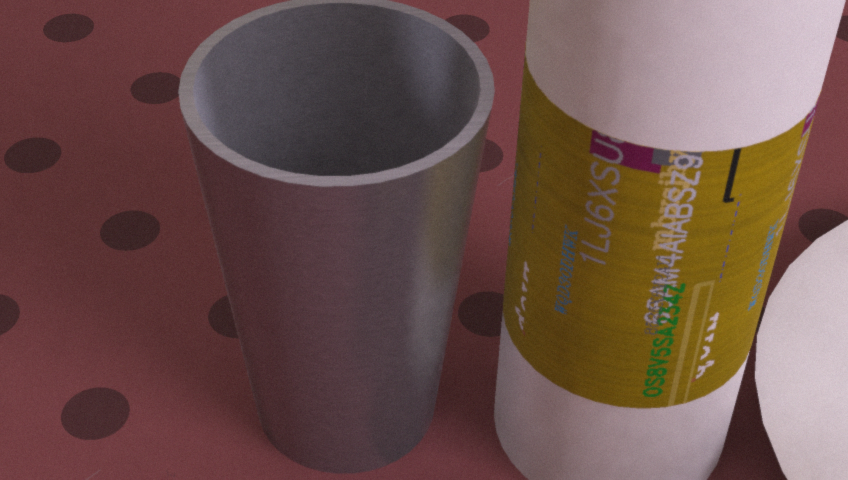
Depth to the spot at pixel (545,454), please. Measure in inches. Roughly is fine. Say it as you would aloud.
Thirteen inches
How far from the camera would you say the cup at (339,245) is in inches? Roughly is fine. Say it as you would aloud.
Eleven inches
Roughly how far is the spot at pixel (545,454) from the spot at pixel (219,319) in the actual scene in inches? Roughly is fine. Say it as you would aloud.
Four inches
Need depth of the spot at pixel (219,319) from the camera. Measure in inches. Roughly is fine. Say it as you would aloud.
Fifteen inches
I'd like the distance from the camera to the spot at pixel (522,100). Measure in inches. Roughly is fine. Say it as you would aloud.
Eleven inches
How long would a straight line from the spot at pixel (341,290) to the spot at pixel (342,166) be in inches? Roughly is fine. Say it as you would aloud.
Two inches
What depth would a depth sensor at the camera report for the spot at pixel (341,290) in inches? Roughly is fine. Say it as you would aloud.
Eleven inches
